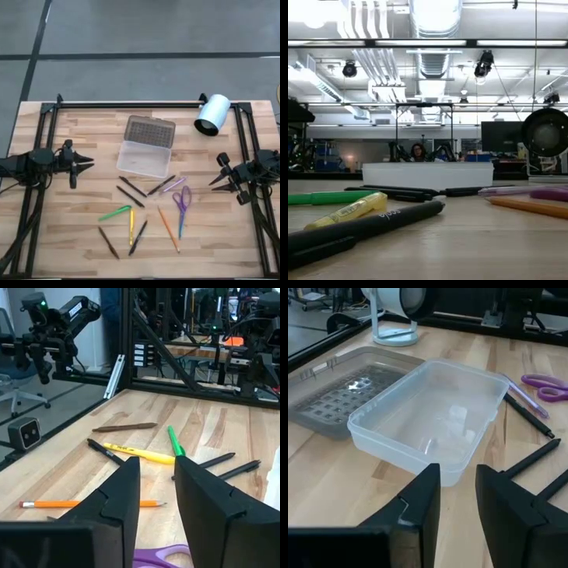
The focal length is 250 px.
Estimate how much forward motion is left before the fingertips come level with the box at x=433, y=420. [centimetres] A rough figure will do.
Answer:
about 23 cm
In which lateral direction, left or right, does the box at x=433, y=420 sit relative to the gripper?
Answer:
left
